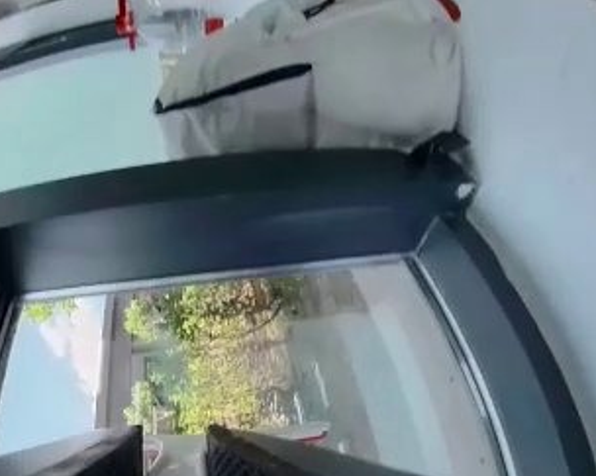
- Which is closest to the camera between the surface at (349, 102) and the surface at (118, 44)?
- the surface at (349, 102)
- Tell me how far it is between the surface at (118, 44) and the surface at (26, 93).
- about 65.0 centimeters
- Which one's further back, the surface at (124, 302) or the surface at (202, 189)?
- the surface at (124, 302)
- the depth at the surface at (189, 249)?
- about 31.2 centimeters
- Give the depth of the surface at (81, 294) relative to the camera.
- about 29.7 centimeters
- What distance separates the surface at (26, 93) from the camera?
- about 82.9 centimeters
